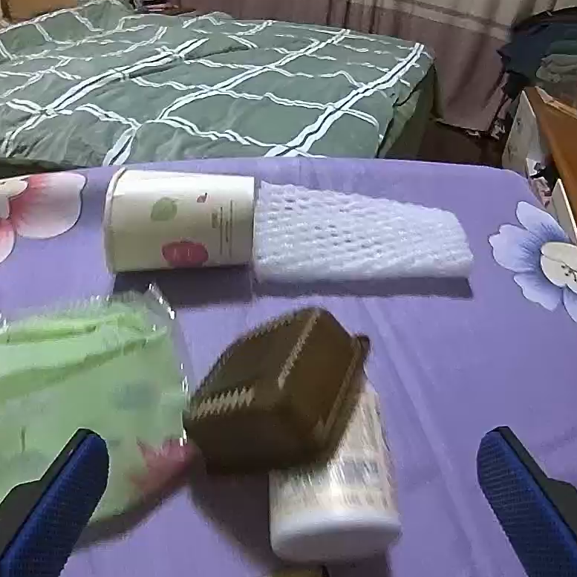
- Suppose the picture is spun 180°: on which side of the paper cup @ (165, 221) does the white bottle @ (334, 509) land, left or right?
- left
- Is the claim 'the paper cup is nearer the camera than the white bottle @ (334, 509)' false?
- yes
- Suppose the paper cup is dragged straight away from the white bottle @ (334, 509). Which way does it move in the camera's view, right or left?
- left
- Imagine walking toward the camera from a point far beyond both objects along its line of sight. Which would you reach first, the paper cup or the white bottle @ (334, 509)?
- the paper cup
